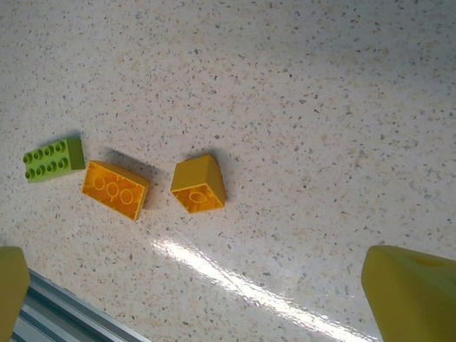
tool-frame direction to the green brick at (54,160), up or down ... Down
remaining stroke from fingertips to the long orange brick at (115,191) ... 17.4 centimetres
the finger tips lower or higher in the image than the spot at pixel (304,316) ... Higher
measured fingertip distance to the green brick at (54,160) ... 27.3 centimetres
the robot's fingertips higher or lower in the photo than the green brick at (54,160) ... Lower
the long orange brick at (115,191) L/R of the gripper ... Left
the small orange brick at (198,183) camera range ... 24.7 centimetres
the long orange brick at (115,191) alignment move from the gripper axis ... 6.6 centimetres to the left, then 10.0 centimetres down
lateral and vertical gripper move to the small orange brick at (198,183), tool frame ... 0.5 centimetres to the right, then 6.7 centimetres down
